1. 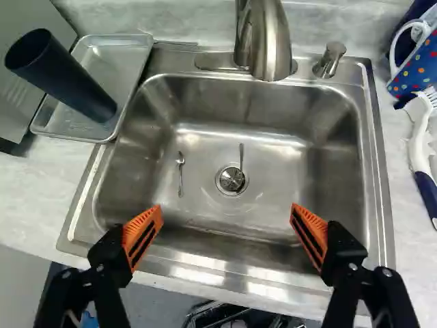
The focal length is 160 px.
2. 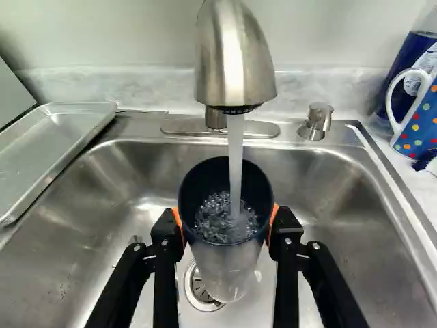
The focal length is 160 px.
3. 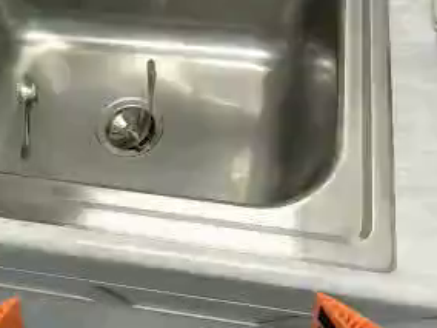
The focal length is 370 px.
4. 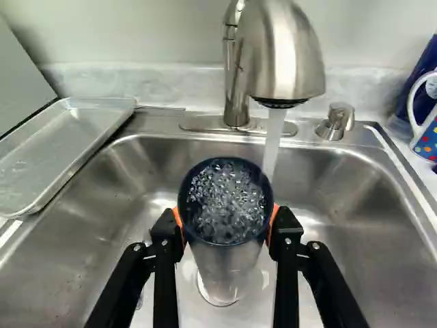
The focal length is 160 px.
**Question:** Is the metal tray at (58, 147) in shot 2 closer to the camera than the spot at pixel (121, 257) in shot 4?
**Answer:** no

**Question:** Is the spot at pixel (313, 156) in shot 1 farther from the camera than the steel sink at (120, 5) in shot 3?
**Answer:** no

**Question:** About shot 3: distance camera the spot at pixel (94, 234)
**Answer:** 12.4 in

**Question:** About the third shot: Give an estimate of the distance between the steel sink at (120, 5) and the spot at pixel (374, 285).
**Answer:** 22.2 in

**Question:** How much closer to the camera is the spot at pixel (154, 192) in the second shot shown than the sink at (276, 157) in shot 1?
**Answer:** 4.2 in

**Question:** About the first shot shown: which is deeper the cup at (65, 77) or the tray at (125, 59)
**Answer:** the tray

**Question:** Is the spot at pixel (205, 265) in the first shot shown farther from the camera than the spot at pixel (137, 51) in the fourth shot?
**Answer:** no

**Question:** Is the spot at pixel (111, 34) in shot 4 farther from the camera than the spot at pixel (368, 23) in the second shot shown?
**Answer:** yes

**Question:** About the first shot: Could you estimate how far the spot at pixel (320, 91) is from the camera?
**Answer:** 15.3 in

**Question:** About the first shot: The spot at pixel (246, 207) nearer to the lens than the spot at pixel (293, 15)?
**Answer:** no

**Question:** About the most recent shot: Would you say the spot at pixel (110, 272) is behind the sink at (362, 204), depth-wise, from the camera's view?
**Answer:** yes

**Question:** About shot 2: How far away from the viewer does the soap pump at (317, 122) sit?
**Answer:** 11.7 in

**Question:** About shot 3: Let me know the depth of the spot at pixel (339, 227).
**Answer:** 13.0 in

